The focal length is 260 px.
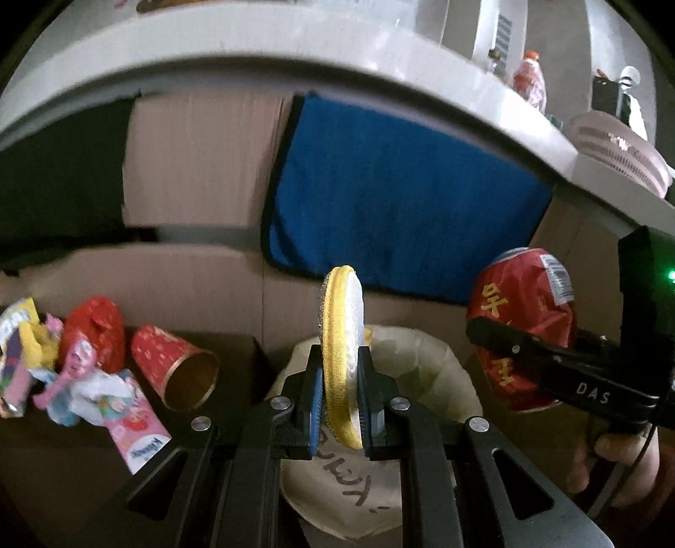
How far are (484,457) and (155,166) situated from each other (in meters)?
0.284

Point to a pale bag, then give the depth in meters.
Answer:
(443, 380), 0.284 meters

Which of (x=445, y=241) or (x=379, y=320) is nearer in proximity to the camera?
(x=445, y=241)

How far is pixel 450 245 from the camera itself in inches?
11.37

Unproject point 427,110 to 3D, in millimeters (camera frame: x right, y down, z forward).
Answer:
(89, -175, 205)

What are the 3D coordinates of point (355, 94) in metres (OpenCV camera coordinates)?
(0.016, -0.175, 0.190)

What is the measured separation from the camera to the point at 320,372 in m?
0.096

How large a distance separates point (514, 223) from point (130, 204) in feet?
1.501

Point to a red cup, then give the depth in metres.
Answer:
[175,367], 0.178 metres

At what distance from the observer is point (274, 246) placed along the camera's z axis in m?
0.241

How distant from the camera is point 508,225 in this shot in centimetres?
28.9

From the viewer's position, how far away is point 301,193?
0.716 ft

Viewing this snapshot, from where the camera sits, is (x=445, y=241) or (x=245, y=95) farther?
(x=445, y=241)

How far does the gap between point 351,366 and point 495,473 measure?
0.223ft

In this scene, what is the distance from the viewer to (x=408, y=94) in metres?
0.185

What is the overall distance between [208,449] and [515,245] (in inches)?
15.91

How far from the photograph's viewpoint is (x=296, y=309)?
30.5cm

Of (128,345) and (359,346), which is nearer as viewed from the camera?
(359,346)

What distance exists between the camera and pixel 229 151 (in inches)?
7.42
